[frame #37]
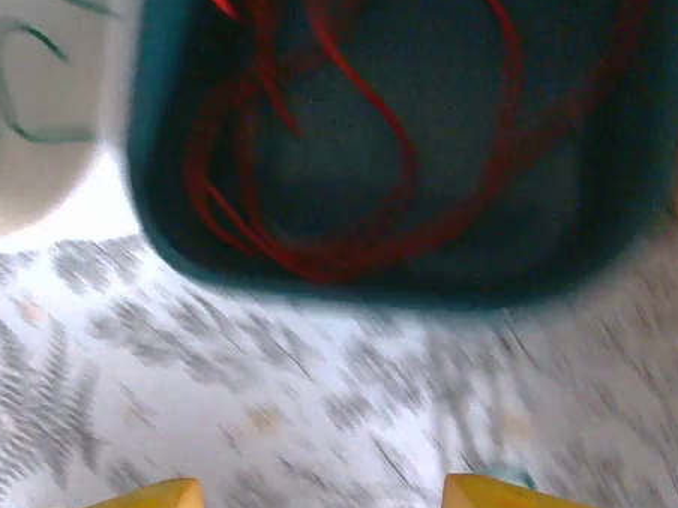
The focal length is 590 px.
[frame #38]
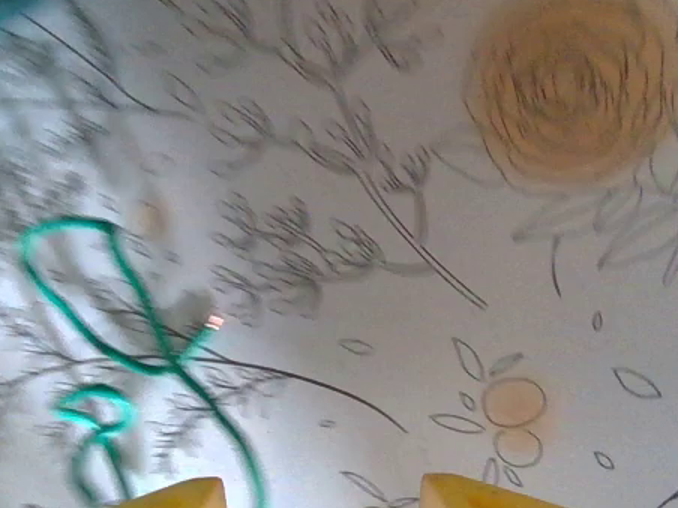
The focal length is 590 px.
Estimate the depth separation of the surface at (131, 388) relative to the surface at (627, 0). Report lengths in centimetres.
Something like 3 centimetres.
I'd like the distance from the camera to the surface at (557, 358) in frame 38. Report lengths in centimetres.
It's roughly 12 centimetres from the lens.
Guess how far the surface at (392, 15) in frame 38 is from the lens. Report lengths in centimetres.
Approximately 12 centimetres.
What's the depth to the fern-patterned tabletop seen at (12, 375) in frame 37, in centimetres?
It's roughly 27 centimetres from the lens.
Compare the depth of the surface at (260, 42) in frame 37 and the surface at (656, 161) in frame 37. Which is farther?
The surface at (260, 42) in frame 37 is the farther one.
